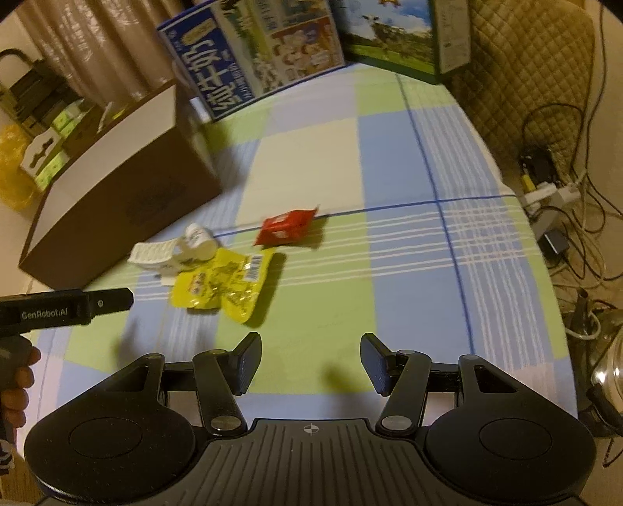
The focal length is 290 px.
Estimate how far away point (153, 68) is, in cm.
119.3
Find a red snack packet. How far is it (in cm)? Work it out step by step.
Pixel: (284, 229)
Endpoints: (284, 213), (289, 243)
Size in the image = √((289 − 284)² + (243 − 213)²) = 30 px
Real size ≈ 2.9 cm
Distance = focal length × real size ÷ size in the image = 290 × 2.9 ÷ 30 = 28.0 cm
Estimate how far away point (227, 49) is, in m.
0.366
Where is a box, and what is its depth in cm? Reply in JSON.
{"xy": [143, 173], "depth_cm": 28.6}
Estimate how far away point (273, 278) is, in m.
0.278
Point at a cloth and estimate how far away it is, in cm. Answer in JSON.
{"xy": [420, 252], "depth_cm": 24.8}
